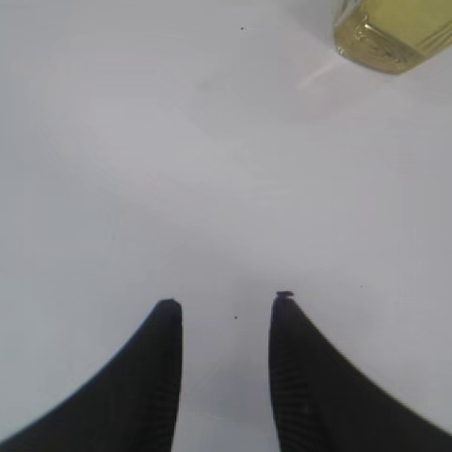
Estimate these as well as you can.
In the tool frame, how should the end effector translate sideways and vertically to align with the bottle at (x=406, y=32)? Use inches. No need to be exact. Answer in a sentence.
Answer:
To line the gripper up with the bottle at (x=406, y=32) in its own frame, it should move 4 inches to the right and 3 inches up.
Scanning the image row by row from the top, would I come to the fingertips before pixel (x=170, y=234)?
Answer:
No.
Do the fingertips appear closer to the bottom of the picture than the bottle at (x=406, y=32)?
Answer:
Yes.
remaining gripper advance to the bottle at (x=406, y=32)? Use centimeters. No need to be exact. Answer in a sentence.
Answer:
The remaining forward travel before the fingers are even with the bottle at (x=406, y=32) is 18 centimeters.
